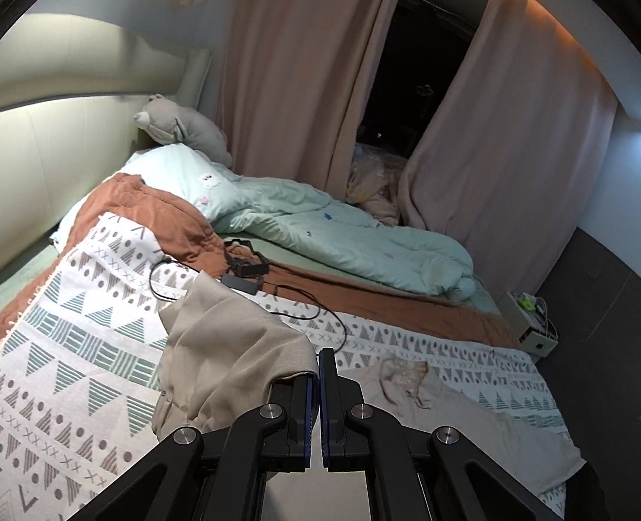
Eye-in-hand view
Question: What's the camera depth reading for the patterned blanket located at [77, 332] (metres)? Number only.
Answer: 0.36

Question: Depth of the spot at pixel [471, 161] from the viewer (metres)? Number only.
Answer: 1.28

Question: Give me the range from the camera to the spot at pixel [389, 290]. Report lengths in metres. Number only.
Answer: 0.89

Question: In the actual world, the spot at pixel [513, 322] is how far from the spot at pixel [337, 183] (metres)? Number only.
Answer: 1.37

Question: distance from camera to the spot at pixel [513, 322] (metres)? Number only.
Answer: 1.42

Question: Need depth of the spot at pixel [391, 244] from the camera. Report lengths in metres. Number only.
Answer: 1.18

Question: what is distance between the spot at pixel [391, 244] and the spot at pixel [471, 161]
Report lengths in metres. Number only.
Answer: 0.71

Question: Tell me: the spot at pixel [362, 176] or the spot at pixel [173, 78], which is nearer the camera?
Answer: spot at pixel [173, 78]

